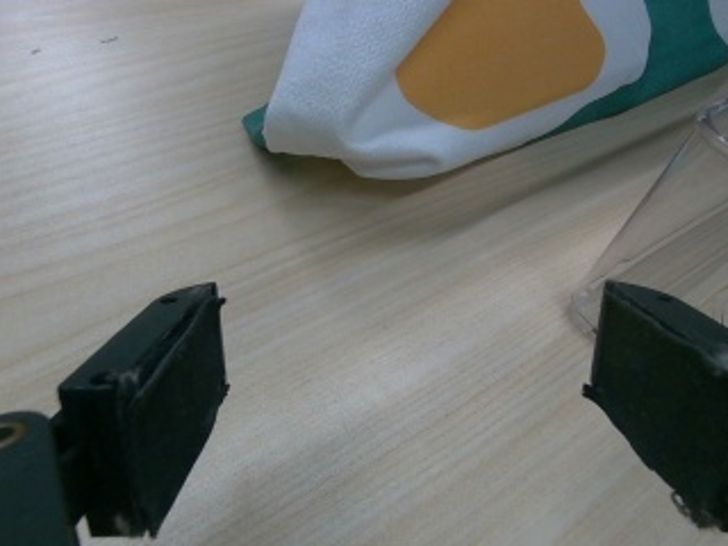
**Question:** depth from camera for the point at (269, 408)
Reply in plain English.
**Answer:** 141 mm or so.

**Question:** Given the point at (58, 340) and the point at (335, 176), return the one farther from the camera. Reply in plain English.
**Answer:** The point at (335, 176) lies farther out.

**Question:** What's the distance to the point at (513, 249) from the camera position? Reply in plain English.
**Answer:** Roughly 191 mm from the viewpoint.

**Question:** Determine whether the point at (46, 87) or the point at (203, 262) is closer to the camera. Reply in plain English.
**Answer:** It's the point at (203, 262).

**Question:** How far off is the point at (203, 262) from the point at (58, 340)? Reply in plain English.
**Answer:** I get 49 mm.

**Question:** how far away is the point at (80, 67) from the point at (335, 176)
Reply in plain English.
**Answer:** Approximately 137 mm.

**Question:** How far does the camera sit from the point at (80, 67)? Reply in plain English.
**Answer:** Depth: 233 mm.

